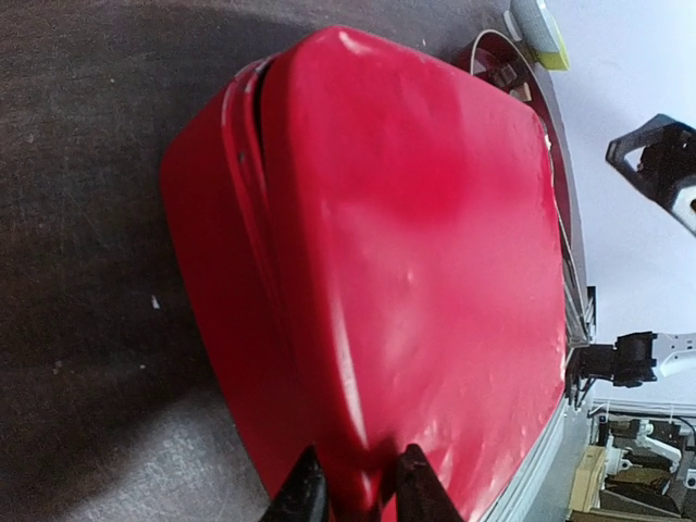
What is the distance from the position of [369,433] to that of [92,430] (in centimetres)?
8.8

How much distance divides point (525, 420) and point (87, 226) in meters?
0.20

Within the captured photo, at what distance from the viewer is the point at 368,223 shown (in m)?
0.08

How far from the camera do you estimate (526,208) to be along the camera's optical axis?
0.16 meters

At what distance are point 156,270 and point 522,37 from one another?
53.6 cm

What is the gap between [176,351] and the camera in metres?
0.11

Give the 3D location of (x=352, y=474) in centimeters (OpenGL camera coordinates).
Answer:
(-0.1, -4.7, -7.6)

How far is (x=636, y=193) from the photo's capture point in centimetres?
58.7

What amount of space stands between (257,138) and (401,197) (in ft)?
0.13

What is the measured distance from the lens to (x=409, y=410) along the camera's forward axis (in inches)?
3.52

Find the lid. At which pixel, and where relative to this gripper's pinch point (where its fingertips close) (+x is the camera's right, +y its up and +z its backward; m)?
(413, 239), offset (0.013, 0.061, 0.000)

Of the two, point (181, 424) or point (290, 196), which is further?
point (181, 424)

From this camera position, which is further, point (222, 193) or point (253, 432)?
point (253, 432)

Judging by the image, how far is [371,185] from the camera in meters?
0.08

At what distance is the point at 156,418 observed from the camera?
0.10 meters

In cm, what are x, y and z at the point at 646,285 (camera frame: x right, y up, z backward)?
(62.0, -2.8, -61.7)

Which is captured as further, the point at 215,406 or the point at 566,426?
the point at 566,426

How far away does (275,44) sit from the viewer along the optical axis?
0.469ft
